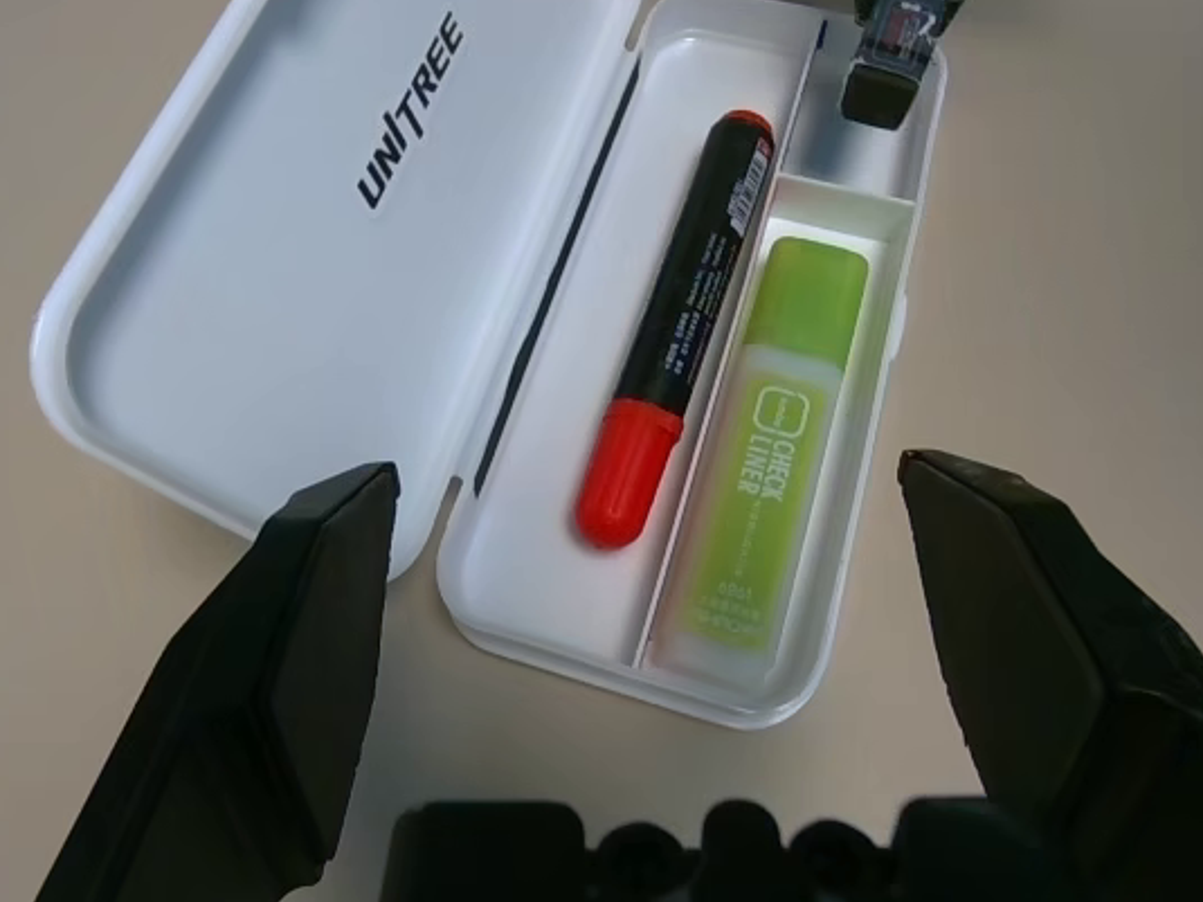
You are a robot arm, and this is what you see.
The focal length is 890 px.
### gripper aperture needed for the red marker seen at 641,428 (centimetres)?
~1.6 cm

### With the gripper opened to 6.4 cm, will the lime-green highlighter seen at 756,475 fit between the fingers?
yes

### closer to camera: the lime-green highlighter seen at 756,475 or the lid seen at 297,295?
the lid

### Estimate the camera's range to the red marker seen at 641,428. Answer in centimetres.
~20.2 cm

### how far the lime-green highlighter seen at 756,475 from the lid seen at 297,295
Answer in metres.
~0.104 m

